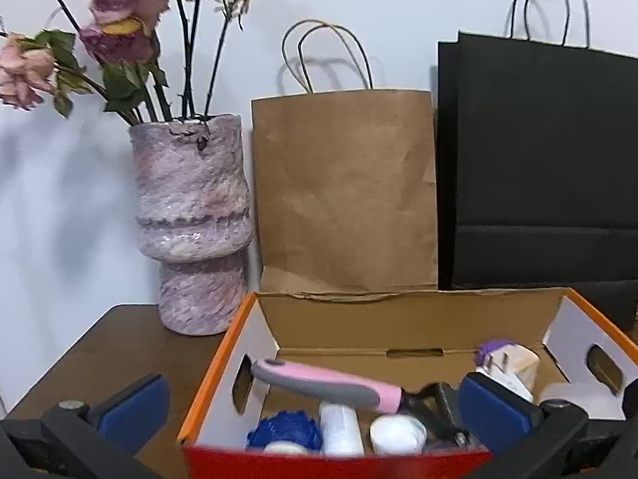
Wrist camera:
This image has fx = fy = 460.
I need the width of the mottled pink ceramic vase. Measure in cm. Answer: 12.3
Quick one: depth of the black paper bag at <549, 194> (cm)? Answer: 42.8
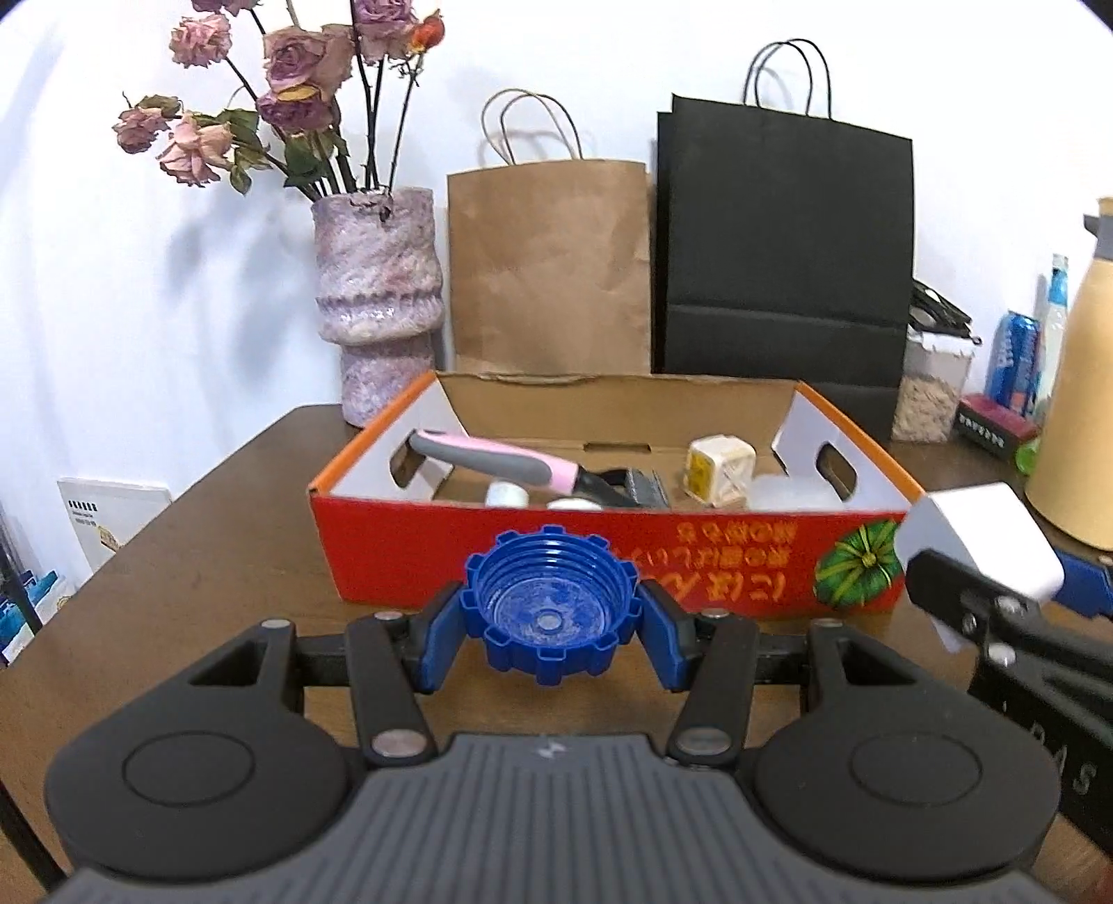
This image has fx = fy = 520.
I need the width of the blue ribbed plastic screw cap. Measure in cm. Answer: 4.7
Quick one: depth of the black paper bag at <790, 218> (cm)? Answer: 39.3
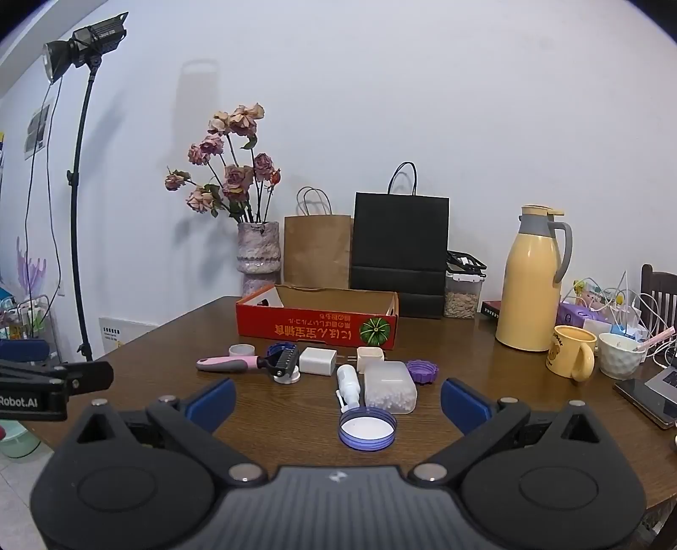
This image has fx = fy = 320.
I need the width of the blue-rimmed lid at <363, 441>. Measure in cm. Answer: 6.6
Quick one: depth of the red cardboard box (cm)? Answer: 59.5
